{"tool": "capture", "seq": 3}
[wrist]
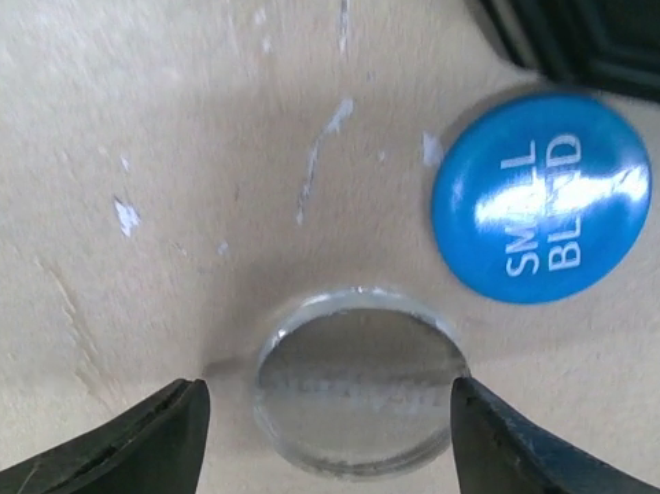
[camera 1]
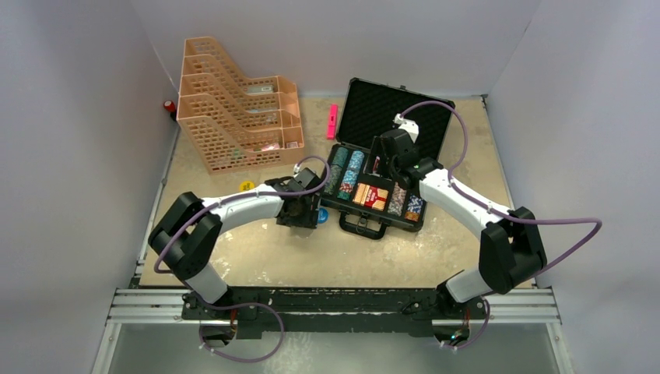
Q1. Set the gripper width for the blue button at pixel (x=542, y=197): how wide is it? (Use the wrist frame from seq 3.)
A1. 50 mm.

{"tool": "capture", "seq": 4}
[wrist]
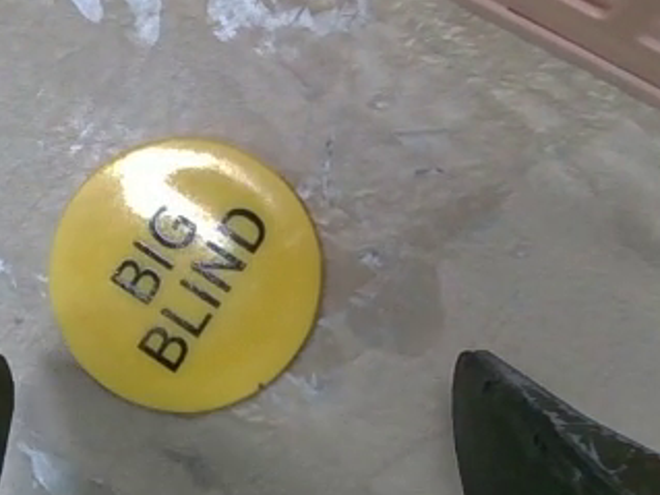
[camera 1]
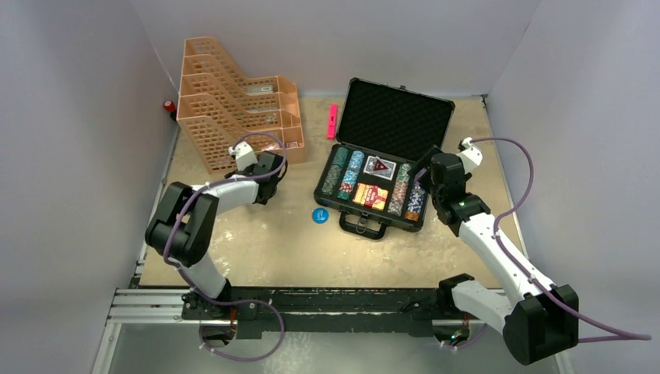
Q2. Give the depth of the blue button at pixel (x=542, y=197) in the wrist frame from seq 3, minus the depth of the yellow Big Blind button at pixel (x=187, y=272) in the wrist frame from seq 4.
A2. -30 mm.

